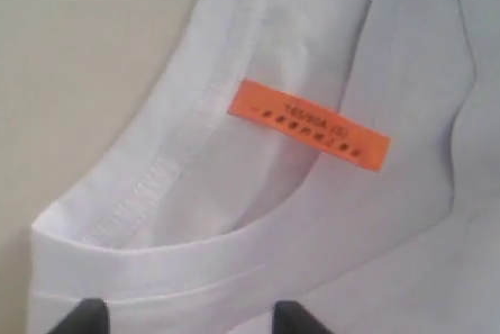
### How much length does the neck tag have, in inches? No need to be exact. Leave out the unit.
2

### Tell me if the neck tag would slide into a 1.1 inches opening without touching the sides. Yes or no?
yes

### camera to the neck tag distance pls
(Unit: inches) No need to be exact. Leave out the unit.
8

